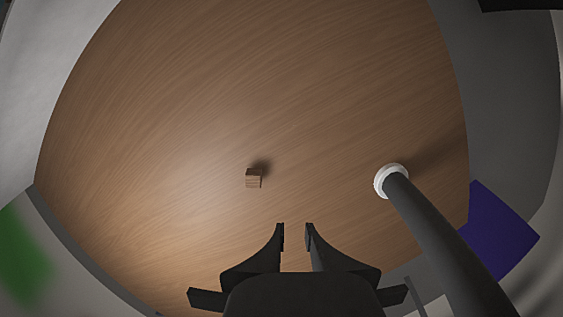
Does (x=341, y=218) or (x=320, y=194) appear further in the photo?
(x=341, y=218)

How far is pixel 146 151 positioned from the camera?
422 millimetres

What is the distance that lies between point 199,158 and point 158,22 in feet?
1.02

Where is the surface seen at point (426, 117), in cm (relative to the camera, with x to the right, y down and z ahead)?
(33.3, -9.4, 39.1)

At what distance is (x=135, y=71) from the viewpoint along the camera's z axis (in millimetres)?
346

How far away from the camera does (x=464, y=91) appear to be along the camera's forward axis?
1.15 metres

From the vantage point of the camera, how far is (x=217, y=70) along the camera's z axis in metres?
0.36

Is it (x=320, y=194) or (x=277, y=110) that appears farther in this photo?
(x=320, y=194)

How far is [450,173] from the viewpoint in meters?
0.45

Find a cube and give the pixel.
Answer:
(253, 178)

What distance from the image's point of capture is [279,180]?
1.483 feet

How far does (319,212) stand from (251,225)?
17.6cm

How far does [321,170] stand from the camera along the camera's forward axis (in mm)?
442

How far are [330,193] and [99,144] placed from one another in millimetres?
620

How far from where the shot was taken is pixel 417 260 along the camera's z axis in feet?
6.32

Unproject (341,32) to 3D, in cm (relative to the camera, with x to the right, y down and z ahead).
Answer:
(11.3, -23.6, 32.7)

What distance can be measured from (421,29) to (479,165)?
6.757 feet
